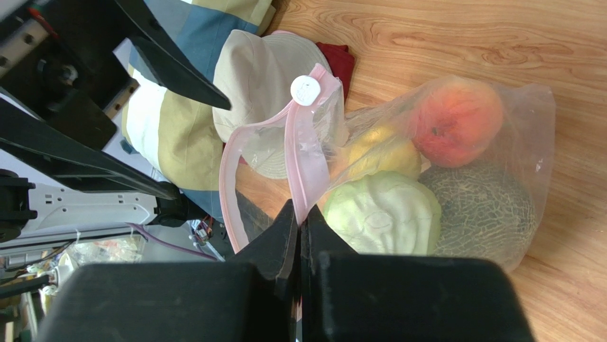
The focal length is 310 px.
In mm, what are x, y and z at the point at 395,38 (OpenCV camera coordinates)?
(139, -191, 441)

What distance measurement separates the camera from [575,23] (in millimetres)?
313

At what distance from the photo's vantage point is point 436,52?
1.320 feet

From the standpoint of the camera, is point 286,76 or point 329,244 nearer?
point 329,244

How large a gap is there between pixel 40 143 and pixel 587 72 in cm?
46.7

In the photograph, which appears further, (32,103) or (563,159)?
(563,159)

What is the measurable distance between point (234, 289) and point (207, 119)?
61.7 cm

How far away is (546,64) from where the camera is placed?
12.87 inches

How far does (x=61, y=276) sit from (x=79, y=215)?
1.080 m

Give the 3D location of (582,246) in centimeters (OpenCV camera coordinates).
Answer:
(28.5, 7.7, 30.5)

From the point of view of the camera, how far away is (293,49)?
1.674 ft

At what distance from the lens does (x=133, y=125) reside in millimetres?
681

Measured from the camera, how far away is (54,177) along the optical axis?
21.3 centimetres

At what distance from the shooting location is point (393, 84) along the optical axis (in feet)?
1.448

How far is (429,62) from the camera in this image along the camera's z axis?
16.05 inches

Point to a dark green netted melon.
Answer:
(484,210)

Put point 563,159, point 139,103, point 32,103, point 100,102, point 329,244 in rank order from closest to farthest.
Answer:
1. point 329,244
2. point 32,103
3. point 100,102
4. point 563,159
5. point 139,103

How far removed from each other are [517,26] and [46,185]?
2.238 ft

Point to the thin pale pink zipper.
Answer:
[294,166]
